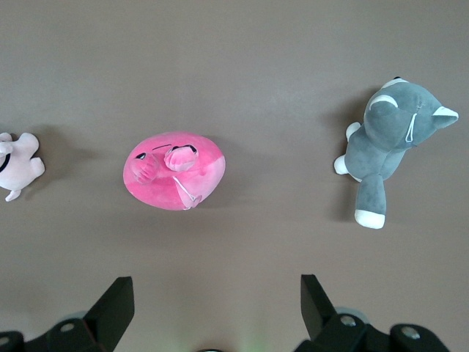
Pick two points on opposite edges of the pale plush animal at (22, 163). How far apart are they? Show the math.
Actual size ≈ 11.3 cm
Edges: (22, 134), (22, 188)
Apparent size = 188 − 134 = 54 px
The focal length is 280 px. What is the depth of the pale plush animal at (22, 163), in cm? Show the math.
Depth = focal length × actual size ÷ apparent size = 280 × 11.3 ÷ 54 = 58.6 cm
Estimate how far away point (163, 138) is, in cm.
48.8
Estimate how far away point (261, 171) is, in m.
0.609
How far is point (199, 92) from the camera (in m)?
0.585
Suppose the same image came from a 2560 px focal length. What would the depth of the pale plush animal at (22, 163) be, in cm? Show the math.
Depth = focal length × actual size ÷ apparent size = 2560 × 11.3 ÷ 54 = 535.7 cm
